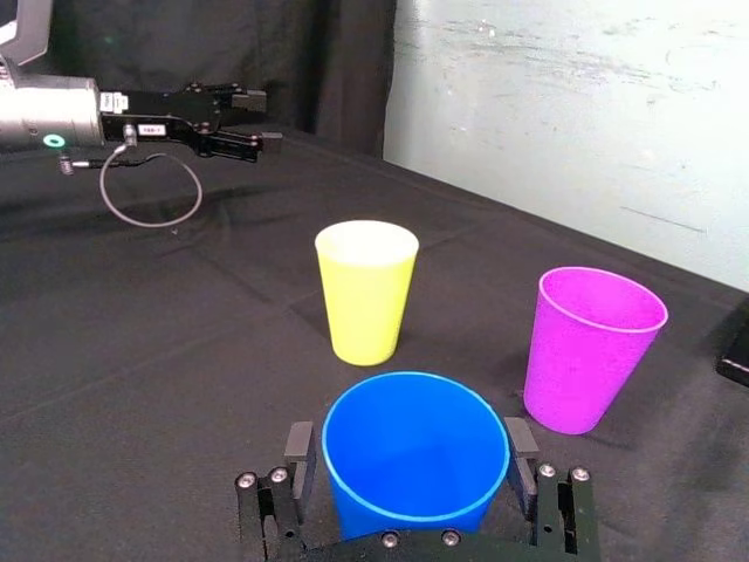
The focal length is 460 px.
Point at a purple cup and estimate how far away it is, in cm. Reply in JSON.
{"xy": [581, 351], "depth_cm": 22.7}
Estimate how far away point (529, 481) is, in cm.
15.2
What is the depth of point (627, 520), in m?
0.221
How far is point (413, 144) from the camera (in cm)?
103.5
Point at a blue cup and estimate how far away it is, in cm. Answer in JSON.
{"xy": [417, 447], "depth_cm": 19.9}
